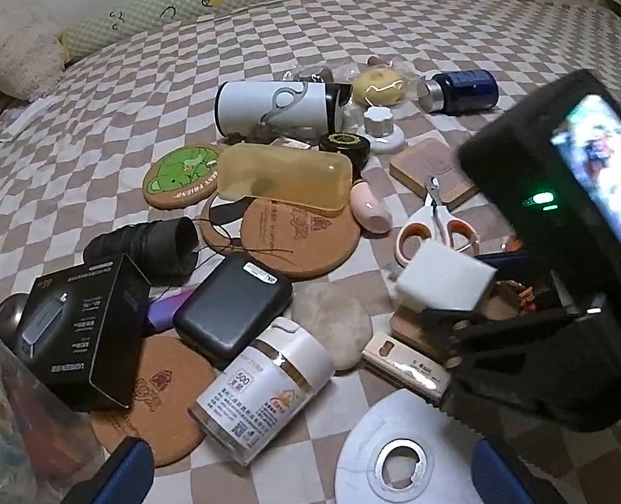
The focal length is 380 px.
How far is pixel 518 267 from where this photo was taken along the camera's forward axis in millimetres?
200

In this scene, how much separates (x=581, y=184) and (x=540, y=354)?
2.62 inches

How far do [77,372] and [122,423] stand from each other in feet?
0.167

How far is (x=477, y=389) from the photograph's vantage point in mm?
140

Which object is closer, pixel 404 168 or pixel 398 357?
pixel 398 357

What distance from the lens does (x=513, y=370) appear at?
0.128m

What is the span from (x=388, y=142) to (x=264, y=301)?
211mm

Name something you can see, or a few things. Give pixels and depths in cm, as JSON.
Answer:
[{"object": "white flask", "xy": [276, 105], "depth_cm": 35.0}, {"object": "yellow case", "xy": [282, 179], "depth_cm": 31.6}, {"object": "black box", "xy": [80, 329], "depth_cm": 20.7}, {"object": "white pill bottle", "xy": [261, 393], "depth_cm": 18.6}, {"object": "black power bank", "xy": [230, 307], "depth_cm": 25.1}]

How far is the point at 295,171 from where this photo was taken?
0.312 metres

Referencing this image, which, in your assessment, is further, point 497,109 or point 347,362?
point 497,109

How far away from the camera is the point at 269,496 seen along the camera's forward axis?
182 millimetres

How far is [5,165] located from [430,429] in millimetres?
672

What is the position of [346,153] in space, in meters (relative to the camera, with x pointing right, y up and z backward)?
(0.033, 0.091, -0.341)

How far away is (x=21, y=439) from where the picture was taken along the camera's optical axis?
0.123 m

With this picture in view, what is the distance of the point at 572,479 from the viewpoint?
0.159m

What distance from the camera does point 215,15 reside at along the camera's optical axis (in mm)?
748

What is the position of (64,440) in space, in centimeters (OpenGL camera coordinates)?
(-14.4, -10.0, -16.4)

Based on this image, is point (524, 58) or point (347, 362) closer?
point (347, 362)
